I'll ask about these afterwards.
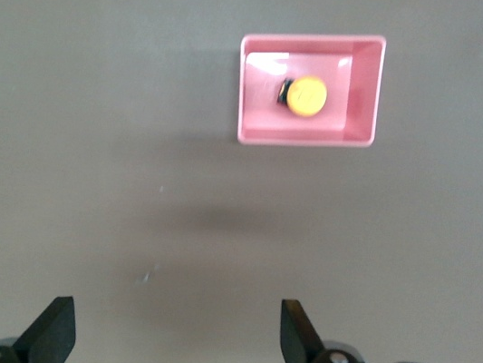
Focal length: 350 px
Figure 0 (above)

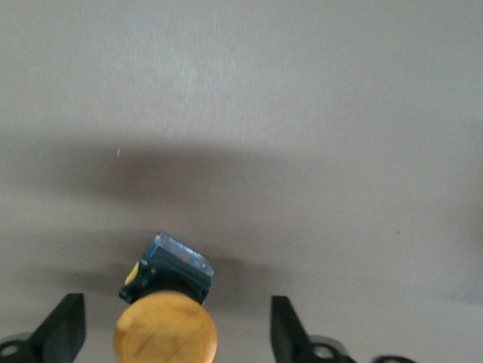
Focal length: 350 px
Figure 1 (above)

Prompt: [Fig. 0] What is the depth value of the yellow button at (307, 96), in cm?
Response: 34.9cm, roughly.

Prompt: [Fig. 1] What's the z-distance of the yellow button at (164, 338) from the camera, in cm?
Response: Estimated at 12.5cm.

